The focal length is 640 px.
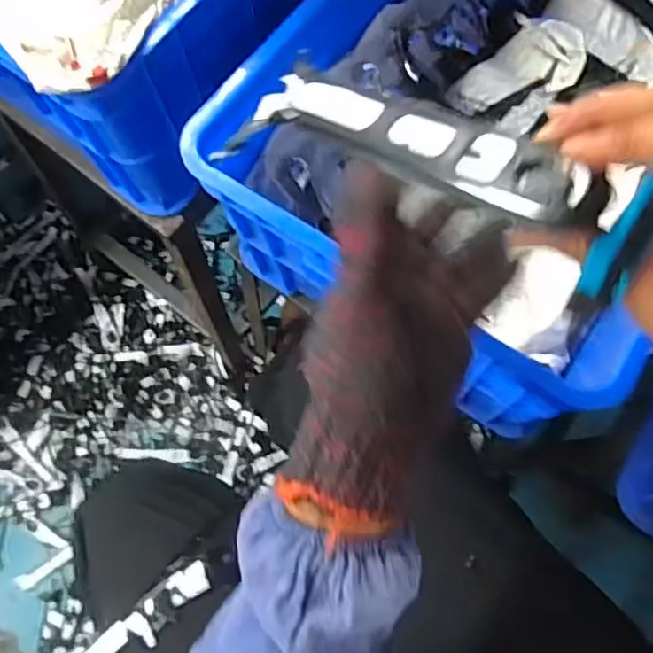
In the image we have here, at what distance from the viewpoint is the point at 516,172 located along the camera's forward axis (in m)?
0.25

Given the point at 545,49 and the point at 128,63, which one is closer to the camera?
the point at 128,63

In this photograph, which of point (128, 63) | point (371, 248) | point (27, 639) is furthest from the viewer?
point (27, 639)

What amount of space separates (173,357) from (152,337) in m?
0.05

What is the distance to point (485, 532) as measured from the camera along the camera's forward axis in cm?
50.3

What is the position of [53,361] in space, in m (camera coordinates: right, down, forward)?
(-0.465, 0.056, 1.111)

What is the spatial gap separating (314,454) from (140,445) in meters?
0.89

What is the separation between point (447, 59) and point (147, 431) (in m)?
0.79

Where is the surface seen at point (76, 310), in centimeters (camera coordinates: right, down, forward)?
(-44.2, -3.3, 114.5)

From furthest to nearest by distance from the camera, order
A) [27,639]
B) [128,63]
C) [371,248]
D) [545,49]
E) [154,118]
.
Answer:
[27,639], [545,49], [154,118], [128,63], [371,248]

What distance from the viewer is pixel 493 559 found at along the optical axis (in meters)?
0.49

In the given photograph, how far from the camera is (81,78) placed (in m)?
0.44

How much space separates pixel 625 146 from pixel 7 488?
1.12m

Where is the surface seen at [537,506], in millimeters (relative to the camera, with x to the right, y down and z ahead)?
(351, 294, 1073)

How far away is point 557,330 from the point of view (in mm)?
516

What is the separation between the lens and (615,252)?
0.801 ft

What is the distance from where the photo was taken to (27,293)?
1.16 meters

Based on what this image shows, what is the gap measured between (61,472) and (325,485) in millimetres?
932

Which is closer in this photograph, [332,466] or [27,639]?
[332,466]

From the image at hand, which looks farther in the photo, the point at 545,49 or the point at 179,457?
the point at 179,457

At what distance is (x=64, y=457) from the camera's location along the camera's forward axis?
1094 millimetres

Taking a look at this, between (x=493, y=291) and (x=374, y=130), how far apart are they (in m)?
0.12

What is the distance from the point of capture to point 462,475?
0.52 metres
